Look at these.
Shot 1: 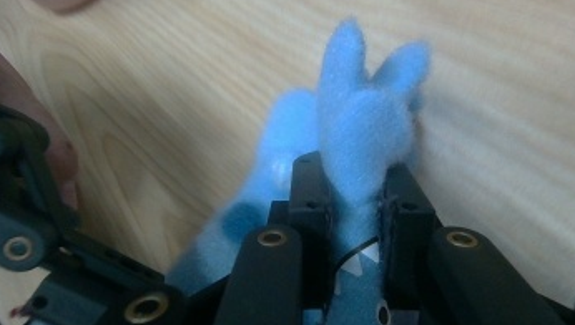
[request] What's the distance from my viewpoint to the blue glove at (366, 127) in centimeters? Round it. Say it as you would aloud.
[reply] Eight centimetres
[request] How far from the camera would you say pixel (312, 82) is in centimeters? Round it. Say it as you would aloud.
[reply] Fifteen centimetres
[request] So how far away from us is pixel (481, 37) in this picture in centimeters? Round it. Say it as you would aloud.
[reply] Thirteen centimetres
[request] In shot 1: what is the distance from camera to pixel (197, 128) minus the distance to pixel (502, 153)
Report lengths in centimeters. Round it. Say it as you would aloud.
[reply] Five centimetres
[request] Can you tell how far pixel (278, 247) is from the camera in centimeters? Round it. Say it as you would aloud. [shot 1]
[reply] Seven centimetres
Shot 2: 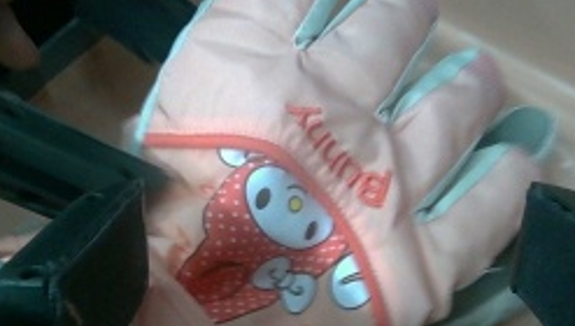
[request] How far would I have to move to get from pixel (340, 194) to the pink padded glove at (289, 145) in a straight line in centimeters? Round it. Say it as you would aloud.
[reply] Two centimetres
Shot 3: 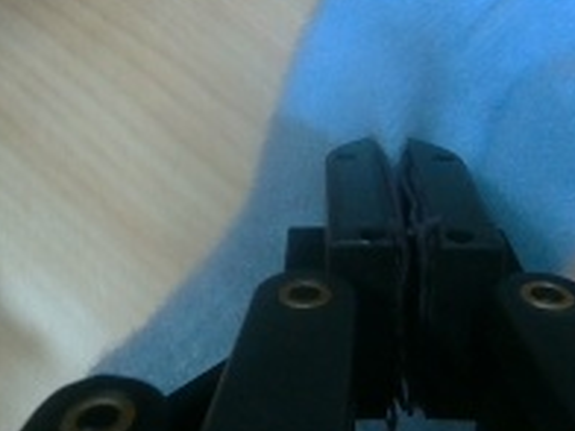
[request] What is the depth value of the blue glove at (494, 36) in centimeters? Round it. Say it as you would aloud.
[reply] Nineteen centimetres
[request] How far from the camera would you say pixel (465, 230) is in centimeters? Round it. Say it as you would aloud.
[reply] Eight centimetres
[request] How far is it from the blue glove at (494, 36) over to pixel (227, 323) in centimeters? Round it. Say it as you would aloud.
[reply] Twelve centimetres
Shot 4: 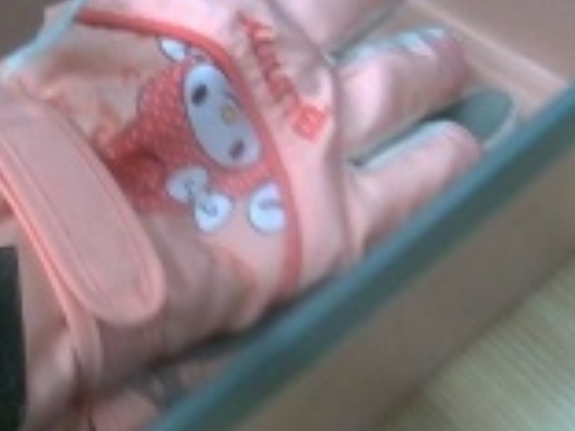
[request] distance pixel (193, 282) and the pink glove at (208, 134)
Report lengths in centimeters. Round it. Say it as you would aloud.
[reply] Three centimetres
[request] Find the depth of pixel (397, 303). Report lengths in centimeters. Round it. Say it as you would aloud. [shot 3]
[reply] Eight centimetres
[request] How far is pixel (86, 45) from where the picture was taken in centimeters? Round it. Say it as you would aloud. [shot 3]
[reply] Twenty-two centimetres
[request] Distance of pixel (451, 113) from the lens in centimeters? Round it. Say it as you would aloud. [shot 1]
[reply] Twelve centimetres
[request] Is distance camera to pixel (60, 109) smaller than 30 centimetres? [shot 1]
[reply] Yep
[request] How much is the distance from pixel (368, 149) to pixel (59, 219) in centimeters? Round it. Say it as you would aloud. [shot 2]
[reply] Eight centimetres
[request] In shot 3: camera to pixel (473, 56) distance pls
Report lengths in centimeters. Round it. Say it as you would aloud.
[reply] Nineteen centimetres
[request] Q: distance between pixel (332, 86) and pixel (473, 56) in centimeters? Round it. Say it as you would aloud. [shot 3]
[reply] Four centimetres
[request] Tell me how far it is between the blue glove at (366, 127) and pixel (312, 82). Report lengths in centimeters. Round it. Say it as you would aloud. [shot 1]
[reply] Eight centimetres
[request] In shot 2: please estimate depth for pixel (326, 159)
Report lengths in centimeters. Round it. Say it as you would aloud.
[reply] Thirteen centimetres
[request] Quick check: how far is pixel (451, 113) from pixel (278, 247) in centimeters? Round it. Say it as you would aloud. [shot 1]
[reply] Nine centimetres
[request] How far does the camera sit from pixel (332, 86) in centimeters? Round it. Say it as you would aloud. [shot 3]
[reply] Twenty centimetres
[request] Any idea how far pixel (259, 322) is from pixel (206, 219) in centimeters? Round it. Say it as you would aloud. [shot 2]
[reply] Three centimetres
